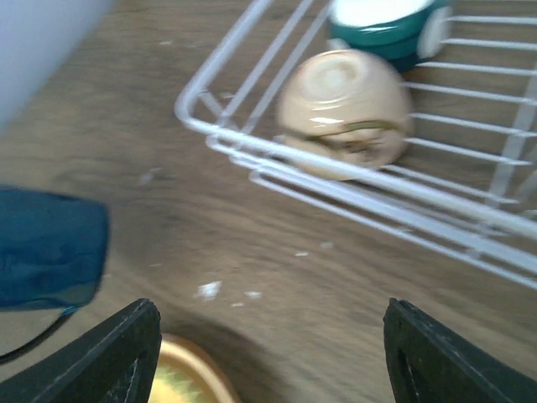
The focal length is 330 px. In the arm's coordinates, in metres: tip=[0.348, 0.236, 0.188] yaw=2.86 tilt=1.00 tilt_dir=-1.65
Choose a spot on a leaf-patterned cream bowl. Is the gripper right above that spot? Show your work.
Leaf-patterned cream bowl: pixel (189, 377)
Spot straight below the gripper: (343, 363)
Gap right in the picture ≈ -0.103 m
Gap up in the picture ≈ -0.010 m
Picture right, in the arm's axes = (cos(yaw), sin(yaw)) = (cos(2.86), sin(2.86)) = (-0.961, 0.278)
Picture up, in the arm's axes = (-sin(yaw), cos(yaw)) = (-0.278, -0.961)
Move = gap right × picture right + gap up × picture up = -0.103 × (-0.961, 0.278) + (-0.010) × (-0.278, -0.961) = (0.102, -0.019) m
New position = tip + move = (0.348, 0.236) + (0.102, -0.019) = (0.450, 0.217) m
Length of the move = √(0.102² + (-0.019)²) = 0.104 m
Lined up (within 0.02 m)? 0.104 ≥ 0.02, so no
